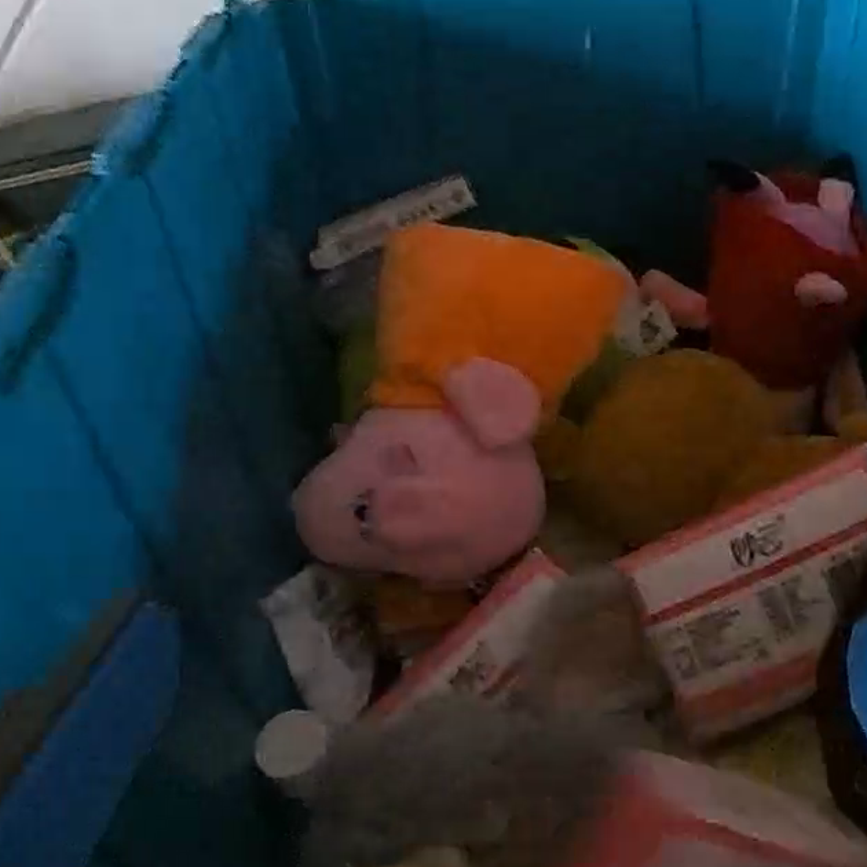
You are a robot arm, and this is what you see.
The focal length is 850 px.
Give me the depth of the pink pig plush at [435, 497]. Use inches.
About 14.4 in
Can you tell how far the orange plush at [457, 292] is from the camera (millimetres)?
About 410 mm
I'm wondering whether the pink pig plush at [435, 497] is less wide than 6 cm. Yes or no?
No
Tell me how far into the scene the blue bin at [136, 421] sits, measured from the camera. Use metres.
About 0.258 m
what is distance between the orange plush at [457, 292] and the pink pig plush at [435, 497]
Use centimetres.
About 10.3 cm
